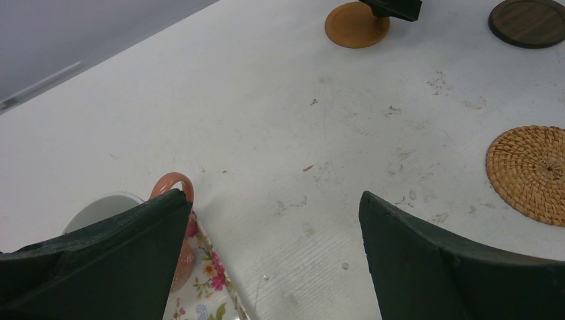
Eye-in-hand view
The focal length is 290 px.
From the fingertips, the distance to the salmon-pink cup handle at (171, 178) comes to 0.139 m.
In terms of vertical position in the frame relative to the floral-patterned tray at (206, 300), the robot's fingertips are further up.
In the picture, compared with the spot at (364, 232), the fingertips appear higher.
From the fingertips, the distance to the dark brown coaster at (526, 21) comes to 0.428 m.
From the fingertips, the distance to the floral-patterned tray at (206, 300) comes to 0.184 m.
